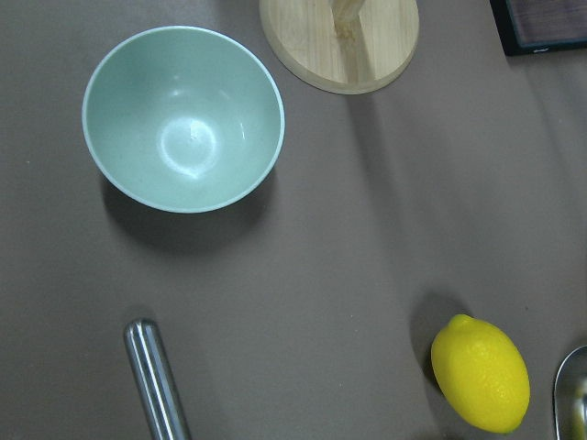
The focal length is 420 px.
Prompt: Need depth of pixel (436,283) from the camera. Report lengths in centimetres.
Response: about 36.8 centimetres

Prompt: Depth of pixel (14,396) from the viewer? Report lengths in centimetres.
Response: about 29.3 centimetres

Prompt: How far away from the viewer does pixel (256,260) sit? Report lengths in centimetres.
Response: about 34.1 centimetres

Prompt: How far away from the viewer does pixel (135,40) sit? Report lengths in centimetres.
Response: about 29.2 centimetres

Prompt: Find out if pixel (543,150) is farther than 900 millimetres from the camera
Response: no

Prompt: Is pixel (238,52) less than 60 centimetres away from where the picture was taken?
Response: yes

